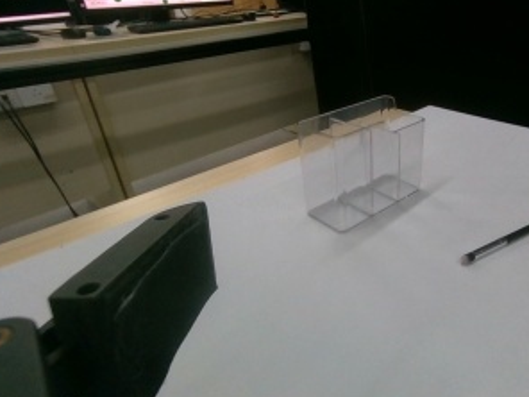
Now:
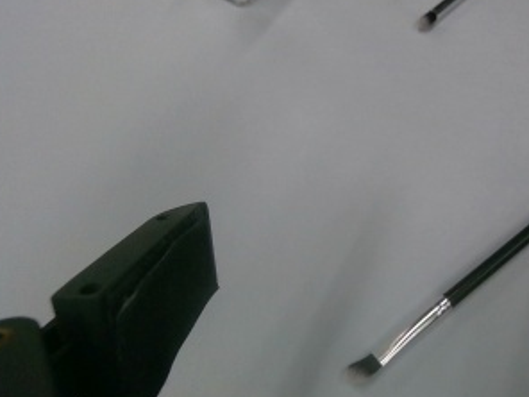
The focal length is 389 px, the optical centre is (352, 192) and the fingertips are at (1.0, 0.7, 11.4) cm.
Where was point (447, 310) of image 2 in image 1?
out of view
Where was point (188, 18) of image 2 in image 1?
[303, 235]
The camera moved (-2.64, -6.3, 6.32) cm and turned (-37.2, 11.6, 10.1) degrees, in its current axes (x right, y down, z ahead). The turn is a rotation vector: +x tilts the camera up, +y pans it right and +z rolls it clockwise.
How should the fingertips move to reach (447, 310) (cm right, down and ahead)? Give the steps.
Same point in image 1: out of view, so can't triangulate
Depth by eye ≈ 17.7 cm
Right of the camera = (x - centre x) × depth / focal length = (447 - 352) × 17.7 / 389 = 4.3 cm
Down from the camera = (y - centre y) × depth / focal length = (310 - 192) × 17.7 / 389 = 5.4 cm
Offset = (right, down, depth) - fingertips = (4.3, 5.4, 17.7) - (1.0, 0.7, 11.4) = (3.3, 4.7, 6.3) cm
Between the fingers? no
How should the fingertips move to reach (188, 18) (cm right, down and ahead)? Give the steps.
Same point in image 1: (303, 235)
Lens distortion: small
Corrected for the turn = (303, 235) rotated by (37.2, -11.6, -10.1) degrees = (187, -26)
Shift in y = -26 - 18 = -44 px
Pixels from centre = -26 - 192 = -218 px
Depth = (focal length × move down - pixels from centre × move ahead) / shift = (389 × (-6.3) - (-218) × 6.32) / (-44) = (-2450.7 - (-1377.76)) / (-44) = -1072.94 / (-44) = 24.4 cm
Right of the camera ≈ -10.4 cm
Down from the camera ≈ -10.9 cm
Offset = (right, down, depth) - fingertips = (-10.4, -10.9, 24.4) - (1.0, 0.7, 11.4) = (-11.4, -11.6, 13.0) cm
Between the fingers? no
